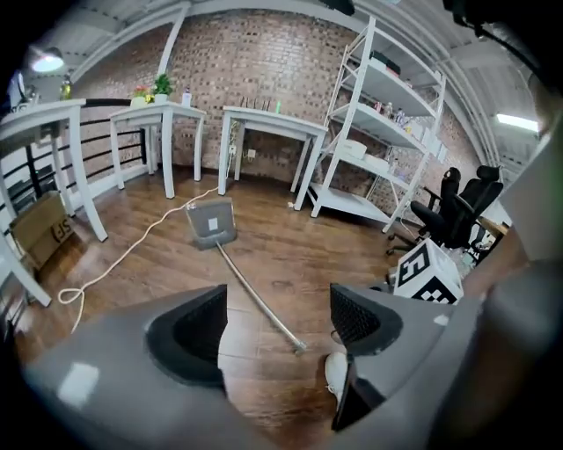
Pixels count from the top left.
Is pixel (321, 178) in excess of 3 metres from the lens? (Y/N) N
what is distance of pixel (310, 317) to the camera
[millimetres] Approximately 463 millimetres
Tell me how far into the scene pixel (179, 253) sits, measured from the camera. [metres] Approximately 0.550 metres
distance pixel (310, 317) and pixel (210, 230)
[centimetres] Approximately 62.4 centimetres
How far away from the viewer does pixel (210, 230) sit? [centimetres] Approximately 64.8 centimetres
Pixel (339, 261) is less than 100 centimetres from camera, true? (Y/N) Y
